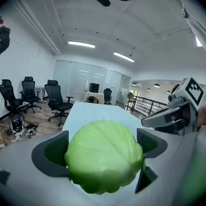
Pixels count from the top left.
Find the distance between point column 69, row 116 and the camera. Measure in meters. Number only. 0.48
distance camera point column 139, row 85
Measure in meters. Number only. 4.96
How far from the camera would you say point column 55, row 101 is? Measure in meters. Number only. 1.40
What's the depth of point column 137, row 105 in this frame? Measure in meters. Number only. 4.00
How far away does point column 108, row 73 sit from the point where this was shot? Measure in meters. Number only. 3.74
